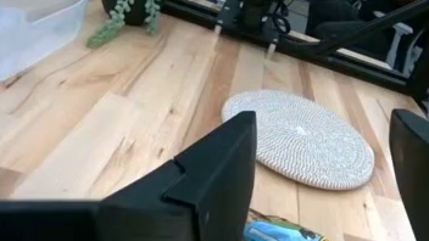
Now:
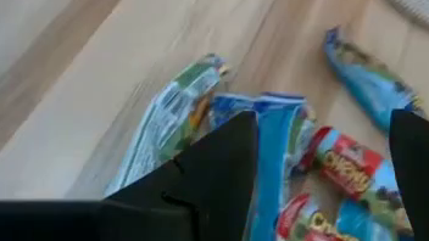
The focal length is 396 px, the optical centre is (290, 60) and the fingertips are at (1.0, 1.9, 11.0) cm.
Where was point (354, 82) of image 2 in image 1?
[260, 240]
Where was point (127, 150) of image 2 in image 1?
out of view
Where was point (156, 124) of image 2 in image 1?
out of view
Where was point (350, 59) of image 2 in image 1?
[251, 218]
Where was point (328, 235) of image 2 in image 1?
out of view
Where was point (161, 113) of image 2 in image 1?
out of view
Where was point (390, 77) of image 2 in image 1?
[293, 226]
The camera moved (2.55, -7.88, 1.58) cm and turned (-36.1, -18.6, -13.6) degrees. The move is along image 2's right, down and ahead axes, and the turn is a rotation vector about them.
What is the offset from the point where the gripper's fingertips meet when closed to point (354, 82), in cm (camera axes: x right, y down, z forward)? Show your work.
Same point in image 1: (260, 240)
Lens distortion: small
Corrected for the turn = (260, 240) rotated by (36.1, 18.6, 13.6) degrees = (381, -17)
Disparity in y = -17 − 82 = -99 px
Pixels from centre = -17 − 60 = -77 px
Depth = (focal length × move down − pixels from centre × move ahead) / disparity = (396 × (-7.88) − (-77) × 1.58) / (-99) = (-3120.48 − (-121.66)) / (-99) = -2998.82 / (-99) = 30.3 cm
Right of the camera = (x − centre x) × depth / focal length = (354 − 290) × 30.3 / 396 = 4.9 cm
Down from the camera = (y − centre y) × depth / focal length = (82 − 60) × 30.3 / 396 = 1.7 cm
Offset = (right, down, depth) − fingertips = (4.9, 1.7, 30.3) − (1.0, 1.9, 11.0) = (3.9, -0.2, 19.3) cm
Between the fingers? no
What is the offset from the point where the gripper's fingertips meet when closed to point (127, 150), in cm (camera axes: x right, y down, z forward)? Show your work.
Same point in image 1: out of view, so can't triangulate
Depth by eye ≈ 25.3 cm
Right of the camera = (x − centre x) × depth / focal length = (127 − 290) × 25.3 / 396 = -10.4 cm
Down from the camera = (y − centre y) × depth / focal length = (150 − 60) × 25.3 / 396 = 5.8 cm
Offset = (right, down, depth) − fingertips = (-10.4, 5.8, 25.3) − (1.0, 1.9, 11.0) = (-11.4, 3.9, 14.3) cm
Between the fingers? no
